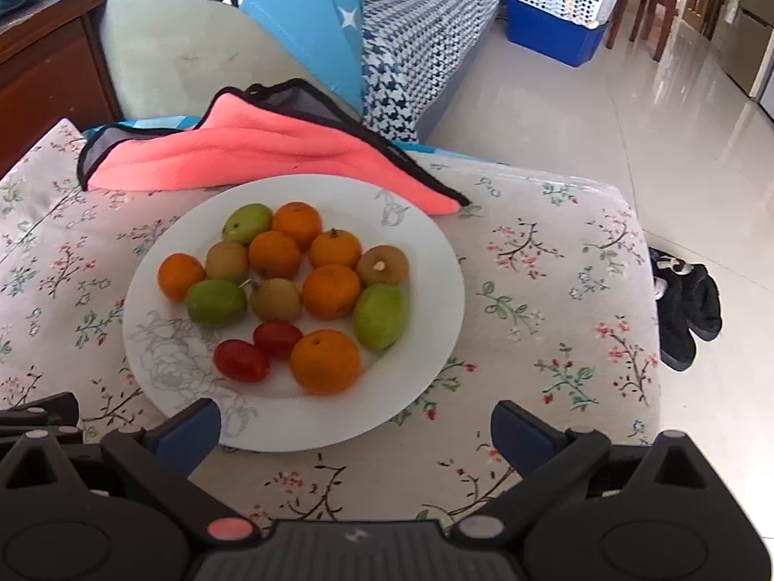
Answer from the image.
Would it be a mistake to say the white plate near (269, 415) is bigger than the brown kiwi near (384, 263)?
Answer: no
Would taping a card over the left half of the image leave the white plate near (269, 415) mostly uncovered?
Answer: no
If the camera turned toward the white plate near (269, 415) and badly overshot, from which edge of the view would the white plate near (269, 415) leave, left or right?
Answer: right
